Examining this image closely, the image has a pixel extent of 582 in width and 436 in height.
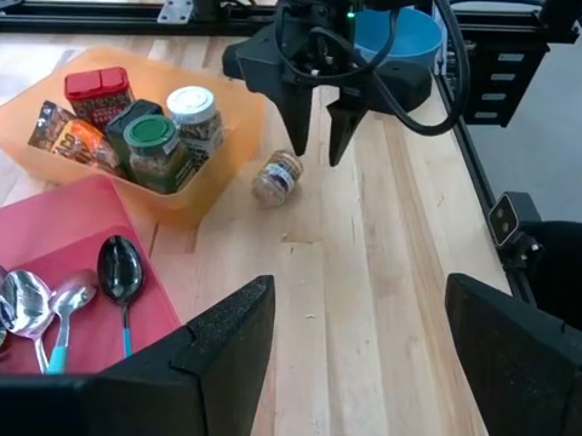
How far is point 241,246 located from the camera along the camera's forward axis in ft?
1.373

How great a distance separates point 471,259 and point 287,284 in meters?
0.193

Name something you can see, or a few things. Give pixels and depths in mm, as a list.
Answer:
- orange bin [212, 182]: 429 mm

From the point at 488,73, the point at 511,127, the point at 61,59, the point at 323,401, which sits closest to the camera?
the point at 323,401

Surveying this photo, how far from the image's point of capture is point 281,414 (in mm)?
316

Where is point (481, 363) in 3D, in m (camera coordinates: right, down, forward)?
(0.043, 0.033, 0.084)

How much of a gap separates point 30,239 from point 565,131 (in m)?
2.133

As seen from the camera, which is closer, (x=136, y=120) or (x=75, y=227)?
(x=136, y=120)

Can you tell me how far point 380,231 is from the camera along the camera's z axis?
0.423 metres

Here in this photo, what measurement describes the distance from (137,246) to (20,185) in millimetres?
177

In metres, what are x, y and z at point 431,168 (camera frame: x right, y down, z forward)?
(0.176, -0.062, 0.479)

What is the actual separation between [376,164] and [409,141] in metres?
0.066

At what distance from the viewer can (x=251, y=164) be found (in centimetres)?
49.3

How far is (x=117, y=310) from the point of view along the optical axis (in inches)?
14.85

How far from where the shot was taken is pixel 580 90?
197.5cm

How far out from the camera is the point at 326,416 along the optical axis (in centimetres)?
31.4

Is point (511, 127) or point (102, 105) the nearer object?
point (102, 105)

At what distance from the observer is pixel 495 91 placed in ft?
2.402
